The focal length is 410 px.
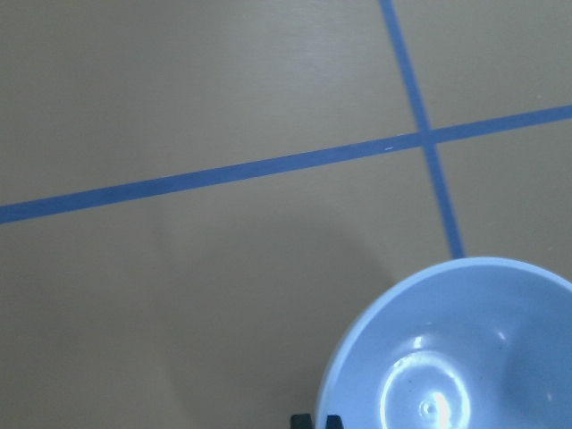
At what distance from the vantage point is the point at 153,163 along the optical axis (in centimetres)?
23.1

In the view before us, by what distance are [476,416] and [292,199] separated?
149 millimetres

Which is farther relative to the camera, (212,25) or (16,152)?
(212,25)

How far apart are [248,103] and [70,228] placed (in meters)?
0.121

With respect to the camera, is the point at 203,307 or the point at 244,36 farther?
the point at 244,36

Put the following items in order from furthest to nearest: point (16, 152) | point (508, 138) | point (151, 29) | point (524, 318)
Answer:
point (508, 138)
point (151, 29)
point (16, 152)
point (524, 318)

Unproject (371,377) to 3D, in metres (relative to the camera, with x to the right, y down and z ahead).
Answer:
(0.042, 0.080, 0.207)

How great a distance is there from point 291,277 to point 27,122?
0.166 meters

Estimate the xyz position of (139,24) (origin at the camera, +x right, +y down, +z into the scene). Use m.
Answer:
(-0.085, -0.112, 0.242)

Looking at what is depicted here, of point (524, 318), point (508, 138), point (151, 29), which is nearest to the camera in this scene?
point (524, 318)

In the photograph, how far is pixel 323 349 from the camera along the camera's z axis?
22.9 centimetres

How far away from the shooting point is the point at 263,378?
222mm

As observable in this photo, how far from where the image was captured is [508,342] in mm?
203

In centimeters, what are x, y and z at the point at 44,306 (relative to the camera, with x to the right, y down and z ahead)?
(-12.5, 4.6, 21.3)

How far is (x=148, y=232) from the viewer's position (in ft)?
0.742

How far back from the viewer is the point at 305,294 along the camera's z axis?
0.760 feet

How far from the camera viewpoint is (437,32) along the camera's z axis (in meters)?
0.271

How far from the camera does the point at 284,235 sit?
0.233 metres

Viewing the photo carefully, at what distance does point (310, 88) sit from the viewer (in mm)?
251

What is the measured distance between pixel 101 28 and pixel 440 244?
0.235 meters

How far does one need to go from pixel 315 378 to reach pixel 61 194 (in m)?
0.169

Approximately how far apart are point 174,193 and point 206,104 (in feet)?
0.182

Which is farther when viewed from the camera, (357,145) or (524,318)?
(357,145)
